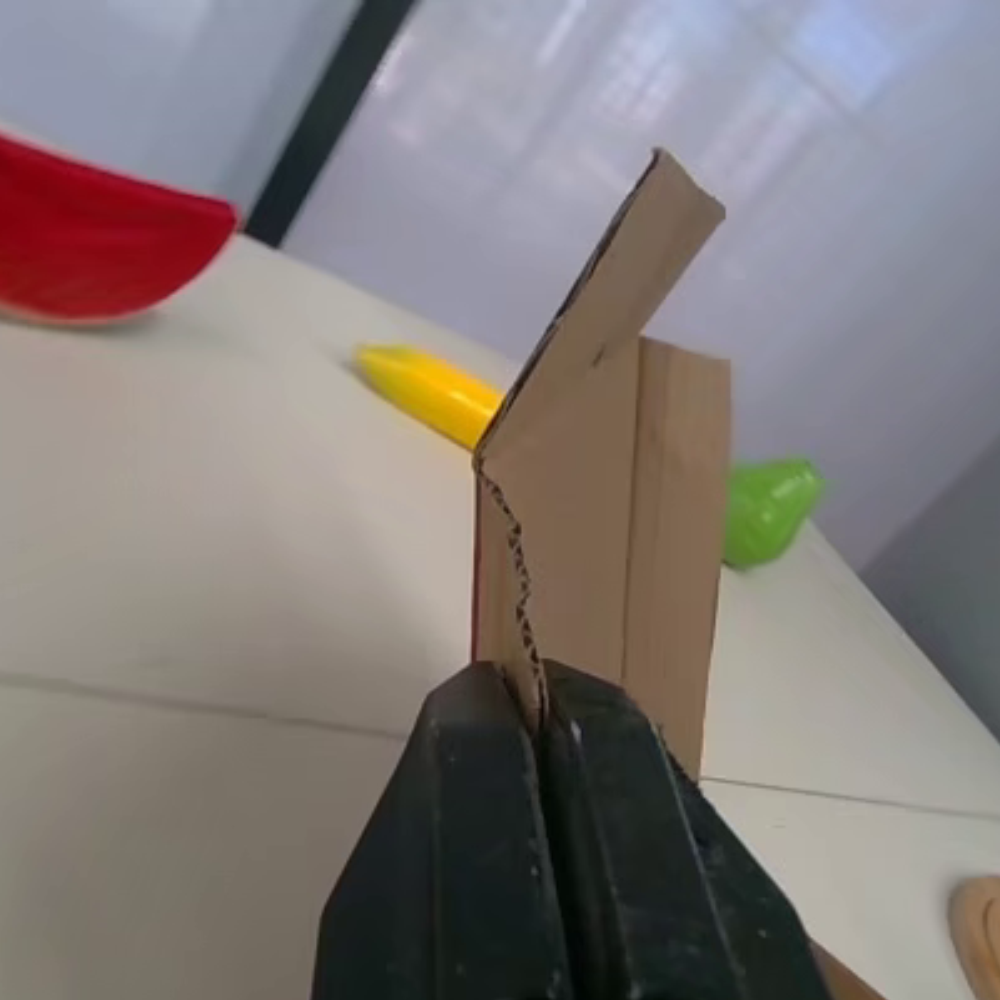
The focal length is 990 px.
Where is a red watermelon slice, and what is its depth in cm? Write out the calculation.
Location: (46, 238)
Endpoints: (8, 313), (57, 156)
Span in the image = sqrt((57 - 8)**2 + (313 - 156)**2) = 164 px
Physical span ~ 6.2 cm
Depth = focal length * physical span / span in the image = 990 * 6.2 / 164 = 37.4 cm
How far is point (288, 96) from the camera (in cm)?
75.4
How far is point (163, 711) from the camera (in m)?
0.285
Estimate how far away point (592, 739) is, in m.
0.073
